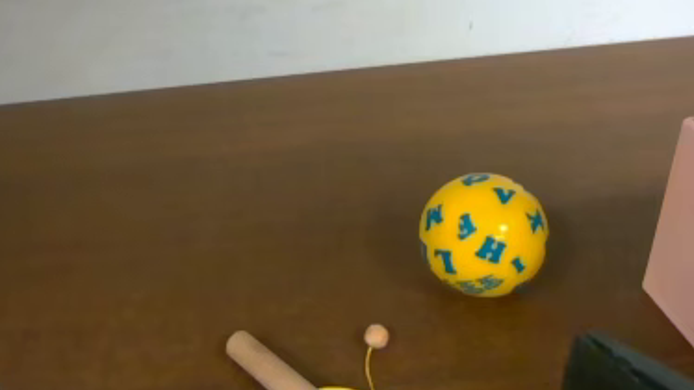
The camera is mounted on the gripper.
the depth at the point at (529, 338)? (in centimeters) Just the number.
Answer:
32.7
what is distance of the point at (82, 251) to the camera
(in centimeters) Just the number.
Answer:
40.9
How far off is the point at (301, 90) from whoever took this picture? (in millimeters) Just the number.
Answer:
601
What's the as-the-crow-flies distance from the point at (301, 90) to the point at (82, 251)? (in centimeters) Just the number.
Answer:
27.8
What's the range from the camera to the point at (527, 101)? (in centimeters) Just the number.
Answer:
54.7
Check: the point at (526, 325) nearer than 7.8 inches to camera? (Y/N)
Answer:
N
